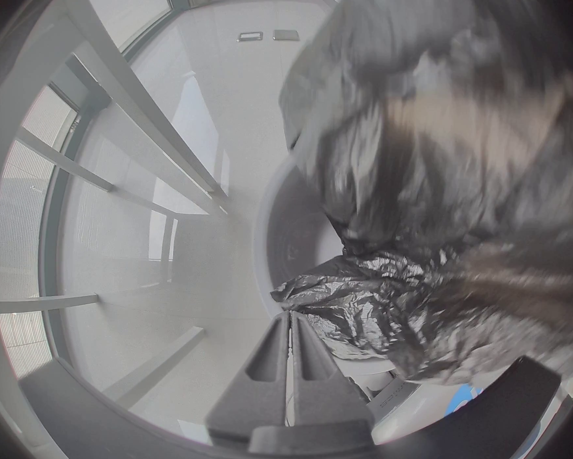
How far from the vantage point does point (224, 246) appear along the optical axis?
0.354 m

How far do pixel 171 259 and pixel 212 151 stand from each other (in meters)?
0.283

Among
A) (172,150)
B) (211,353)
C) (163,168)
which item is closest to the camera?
(172,150)

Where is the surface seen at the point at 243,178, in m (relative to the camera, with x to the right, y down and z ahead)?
(-0.101, -0.119, 0.381)

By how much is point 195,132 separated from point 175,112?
140 millimetres

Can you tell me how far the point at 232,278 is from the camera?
1.128 ft

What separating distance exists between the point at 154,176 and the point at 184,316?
36.3 centimetres

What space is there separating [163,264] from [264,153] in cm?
35.9

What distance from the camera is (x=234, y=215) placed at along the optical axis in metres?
0.366

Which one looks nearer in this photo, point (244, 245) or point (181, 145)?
point (181, 145)

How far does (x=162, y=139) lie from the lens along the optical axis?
0.177 metres

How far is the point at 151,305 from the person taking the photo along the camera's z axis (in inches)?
12.53

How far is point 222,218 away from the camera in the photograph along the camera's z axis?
1.191 feet

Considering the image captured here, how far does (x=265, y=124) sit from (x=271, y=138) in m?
0.054

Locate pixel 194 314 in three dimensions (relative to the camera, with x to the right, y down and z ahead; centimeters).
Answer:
(-20.2, 18.8, 32.4)

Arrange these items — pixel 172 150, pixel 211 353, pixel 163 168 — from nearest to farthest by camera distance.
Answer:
pixel 172 150, pixel 211 353, pixel 163 168

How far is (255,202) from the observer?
1.237ft

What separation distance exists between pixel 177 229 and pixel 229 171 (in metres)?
0.185

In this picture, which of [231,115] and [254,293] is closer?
[254,293]

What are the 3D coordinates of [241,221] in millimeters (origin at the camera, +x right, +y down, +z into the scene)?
(-99, -18, 365)

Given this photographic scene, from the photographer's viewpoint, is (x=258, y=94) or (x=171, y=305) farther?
(x=258, y=94)

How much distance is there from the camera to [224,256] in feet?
1.149

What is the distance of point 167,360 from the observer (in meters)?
0.178
